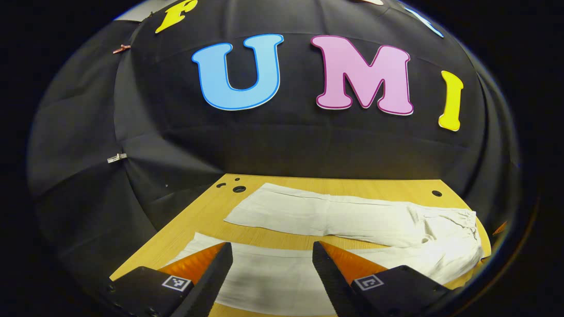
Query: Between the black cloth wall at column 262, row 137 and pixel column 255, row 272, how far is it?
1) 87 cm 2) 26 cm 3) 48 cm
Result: 3) 48 cm
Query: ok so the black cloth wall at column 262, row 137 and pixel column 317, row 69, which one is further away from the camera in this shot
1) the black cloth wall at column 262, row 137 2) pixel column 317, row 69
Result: 1) the black cloth wall at column 262, row 137
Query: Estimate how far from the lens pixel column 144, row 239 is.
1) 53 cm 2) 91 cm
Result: 1) 53 cm
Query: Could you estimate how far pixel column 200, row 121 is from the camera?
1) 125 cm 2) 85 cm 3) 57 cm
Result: 3) 57 cm
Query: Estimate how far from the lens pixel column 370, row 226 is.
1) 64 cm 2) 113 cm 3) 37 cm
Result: 3) 37 cm
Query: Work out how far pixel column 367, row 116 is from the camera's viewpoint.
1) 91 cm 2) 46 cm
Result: 2) 46 cm
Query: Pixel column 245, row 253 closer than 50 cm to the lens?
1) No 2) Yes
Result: 2) Yes
